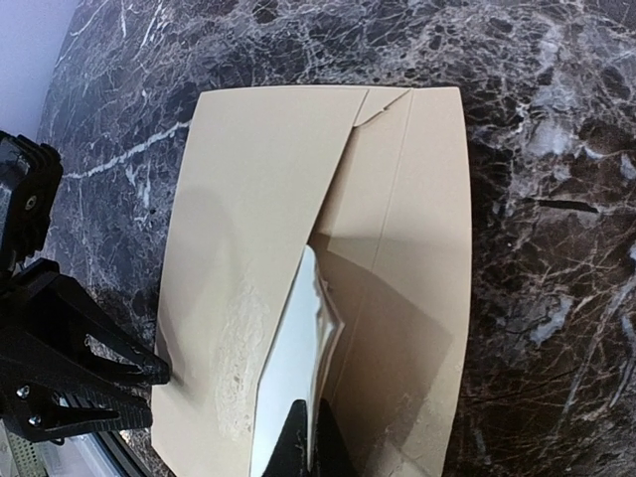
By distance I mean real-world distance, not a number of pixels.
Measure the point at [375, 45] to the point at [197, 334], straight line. approx 14.1 cm
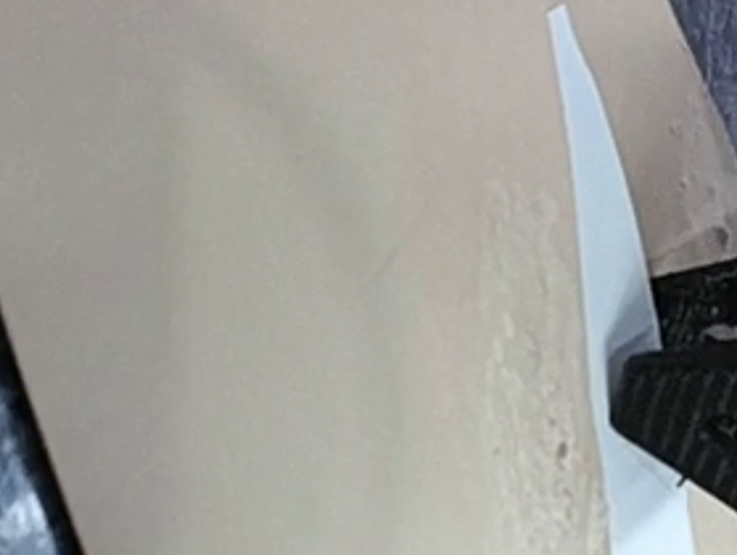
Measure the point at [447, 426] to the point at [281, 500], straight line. approx 3.0 cm
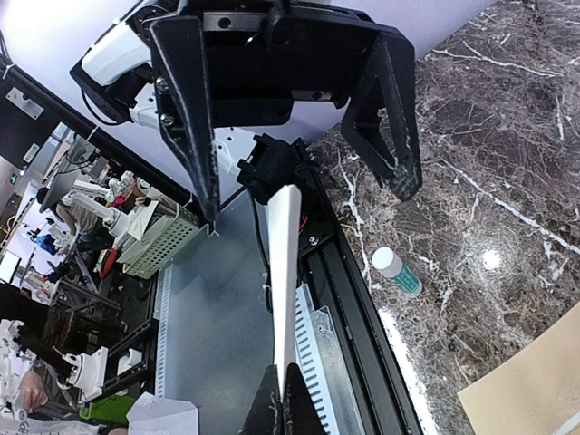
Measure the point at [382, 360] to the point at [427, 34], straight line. approx 62.5 cm
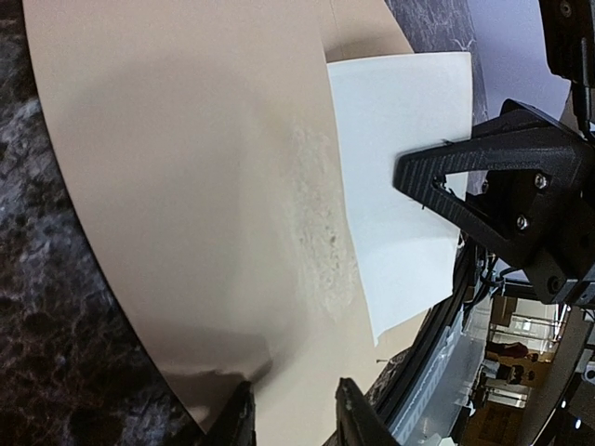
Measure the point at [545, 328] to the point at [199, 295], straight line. approx 623.1 cm
